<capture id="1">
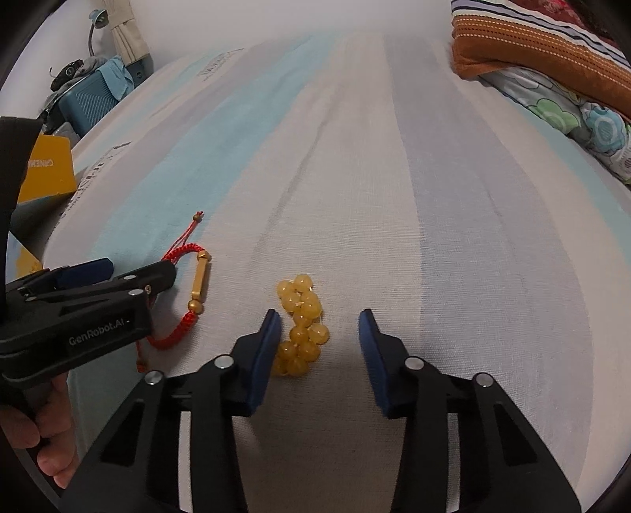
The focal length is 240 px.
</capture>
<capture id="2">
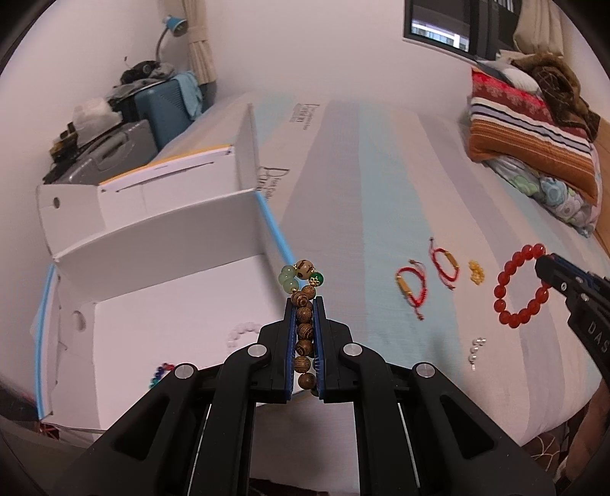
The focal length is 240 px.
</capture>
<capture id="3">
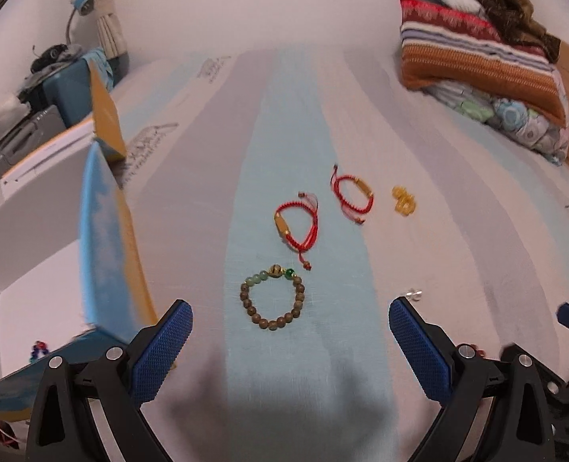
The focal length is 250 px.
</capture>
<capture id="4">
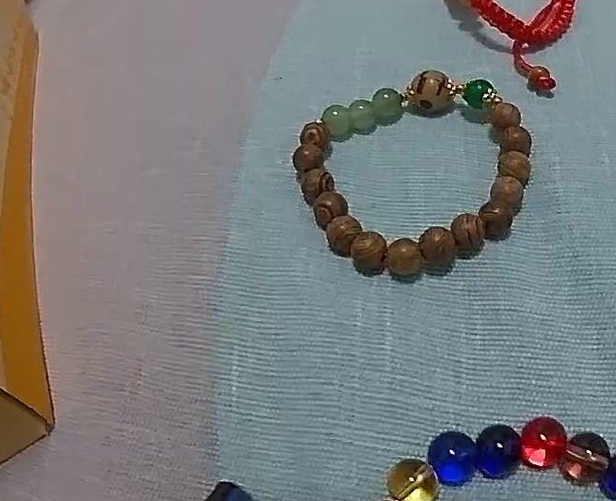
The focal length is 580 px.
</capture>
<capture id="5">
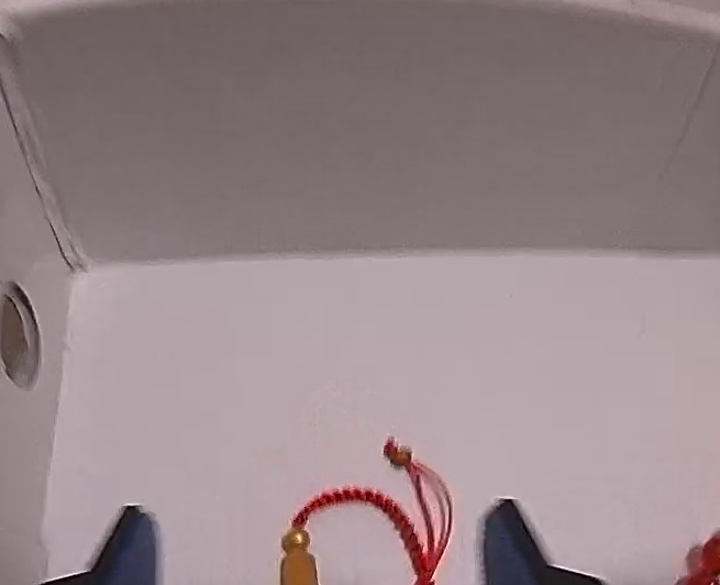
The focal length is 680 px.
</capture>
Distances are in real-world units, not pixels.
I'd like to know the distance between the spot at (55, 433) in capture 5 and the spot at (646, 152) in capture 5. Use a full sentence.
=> The spot at (55, 433) in capture 5 and the spot at (646, 152) in capture 5 are 24.2 cm apart.
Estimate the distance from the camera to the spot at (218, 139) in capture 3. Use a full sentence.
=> Seen from the camera, the spot at (218, 139) in capture 3 lies at a depth of 41.6 cm.
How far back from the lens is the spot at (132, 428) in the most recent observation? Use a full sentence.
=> The spot at (132, 428) in the most recent observation appears at a camera distance of 22.2 cm.
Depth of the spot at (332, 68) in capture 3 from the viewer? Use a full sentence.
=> Measured from the camera, the spot at (332, 68) in capture 3 is 74.3 cm away.
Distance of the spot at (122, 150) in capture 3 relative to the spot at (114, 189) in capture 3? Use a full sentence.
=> Going straight from the spot at (114, 189) in capture 3 to the spot at (122, 150) in capture 3 covers 19.1 cm.
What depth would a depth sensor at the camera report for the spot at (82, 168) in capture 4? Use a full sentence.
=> The camera's distance to the spot at (82, 168) in capture 4 comes out to 18.6 cm.
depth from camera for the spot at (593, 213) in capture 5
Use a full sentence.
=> The camera sees the spot at (593, 213) in capture 5 at a depth of 26.8 cm.
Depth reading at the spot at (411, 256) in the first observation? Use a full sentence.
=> The spot at (411, 256) in the first observation has a depth from the camera of 13.7 cm.
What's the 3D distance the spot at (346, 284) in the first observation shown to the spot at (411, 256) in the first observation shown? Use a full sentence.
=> The spot at (346, 284) in the first observation shown and the spot at (411, 256) in the first observation shown sit about 4.3 cm from each other.
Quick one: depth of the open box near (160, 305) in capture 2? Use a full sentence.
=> The z-distance from the camera to the open box near (160, 305) in capture 2 is 29.7 cm.
